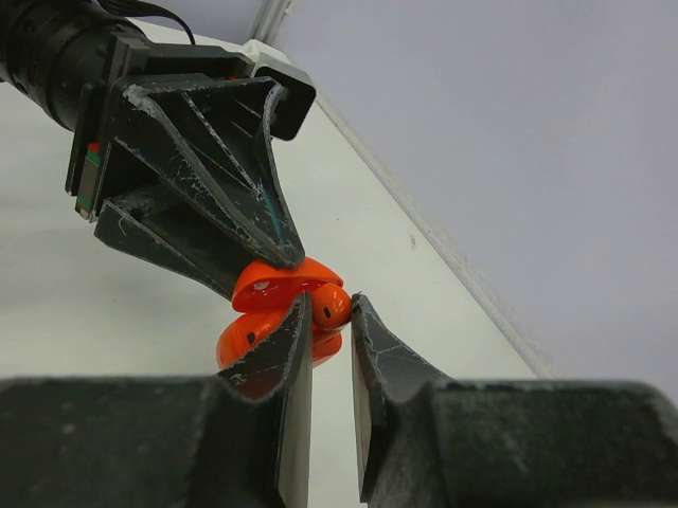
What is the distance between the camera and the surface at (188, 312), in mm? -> Estimated at 329 mm.
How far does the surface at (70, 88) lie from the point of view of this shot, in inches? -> The depth is 6.7 in.
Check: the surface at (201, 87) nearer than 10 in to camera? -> yes
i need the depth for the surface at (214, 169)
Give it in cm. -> It's roughly 15.8 cm from the lens.
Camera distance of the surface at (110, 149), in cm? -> The depth is 14.8 cm.
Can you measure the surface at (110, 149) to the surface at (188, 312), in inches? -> It comes to 8.0 in.
